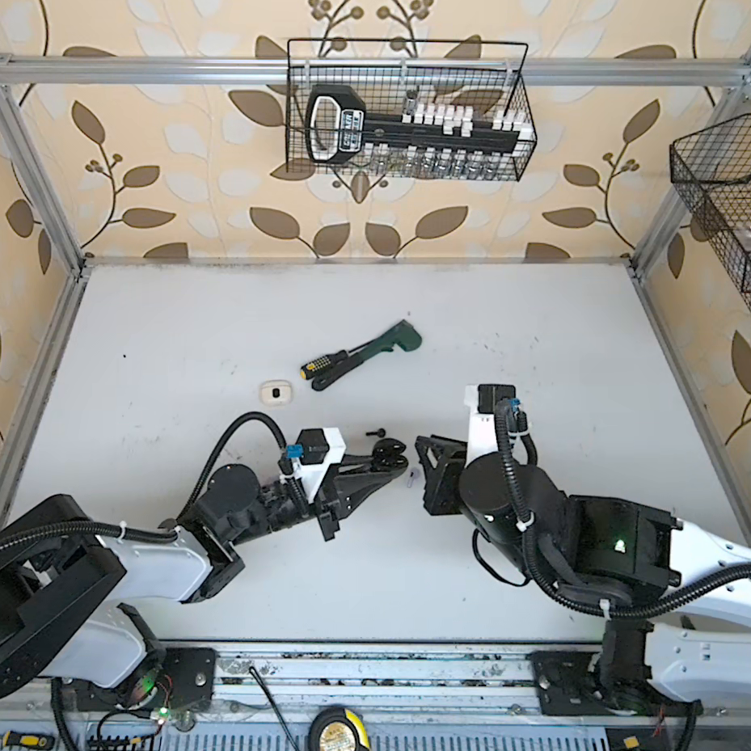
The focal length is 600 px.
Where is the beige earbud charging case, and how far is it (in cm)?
(272, 393), 100.3 cm
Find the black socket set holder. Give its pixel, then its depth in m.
(339, 127), 0.848 m
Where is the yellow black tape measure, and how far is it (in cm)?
(339, 747), 68.0 cm
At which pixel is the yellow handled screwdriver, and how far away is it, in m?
(10, 738), 0.702 m
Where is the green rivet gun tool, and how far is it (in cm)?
(323, 370), 103.8 cm
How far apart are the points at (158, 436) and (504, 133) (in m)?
0.707
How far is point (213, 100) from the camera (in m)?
0.991
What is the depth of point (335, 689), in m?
0.752
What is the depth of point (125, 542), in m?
0.518
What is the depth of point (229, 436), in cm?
73.9
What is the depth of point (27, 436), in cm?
100.3
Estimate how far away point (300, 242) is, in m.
1.228
